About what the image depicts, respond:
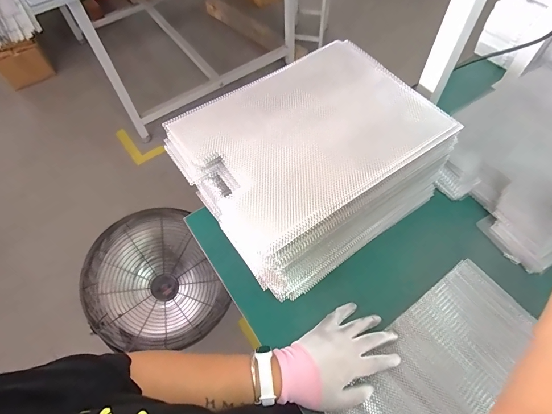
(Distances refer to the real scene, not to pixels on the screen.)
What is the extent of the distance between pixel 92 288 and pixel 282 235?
0.872 meters

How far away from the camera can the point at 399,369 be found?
0.475 m

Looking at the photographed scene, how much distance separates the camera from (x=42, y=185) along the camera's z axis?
6.223ft

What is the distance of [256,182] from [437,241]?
420 millimetres

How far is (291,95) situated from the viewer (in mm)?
532

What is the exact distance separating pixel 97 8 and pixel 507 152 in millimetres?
2357

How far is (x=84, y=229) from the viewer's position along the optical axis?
190.6 cm

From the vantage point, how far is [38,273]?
1.753m

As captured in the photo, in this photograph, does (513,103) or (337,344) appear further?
(513,103)

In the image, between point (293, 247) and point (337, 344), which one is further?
point (337, 344)

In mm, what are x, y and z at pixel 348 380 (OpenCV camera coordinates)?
(94, 225, 436)

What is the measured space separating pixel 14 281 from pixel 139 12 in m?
1.764

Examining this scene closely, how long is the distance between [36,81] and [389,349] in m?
2.326

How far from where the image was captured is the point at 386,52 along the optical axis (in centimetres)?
231.2

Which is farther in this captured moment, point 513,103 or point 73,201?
point 73,201

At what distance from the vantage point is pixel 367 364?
0.450 m

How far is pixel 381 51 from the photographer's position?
2311 mm

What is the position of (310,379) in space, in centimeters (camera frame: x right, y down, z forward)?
(4.6, 22.5, 43.7)

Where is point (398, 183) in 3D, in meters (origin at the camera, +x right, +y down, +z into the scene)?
(0.176, -0.034, 0.480)

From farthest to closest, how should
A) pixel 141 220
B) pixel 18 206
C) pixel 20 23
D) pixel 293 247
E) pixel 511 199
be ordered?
pixel 18 206, pixel 20 23, pixel 141 220, pixel 511 199, pixel 293 247

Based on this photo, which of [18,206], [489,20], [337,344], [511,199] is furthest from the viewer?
[18,206]

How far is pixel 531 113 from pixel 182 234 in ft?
2.946

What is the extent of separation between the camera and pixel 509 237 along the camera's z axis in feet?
1.790
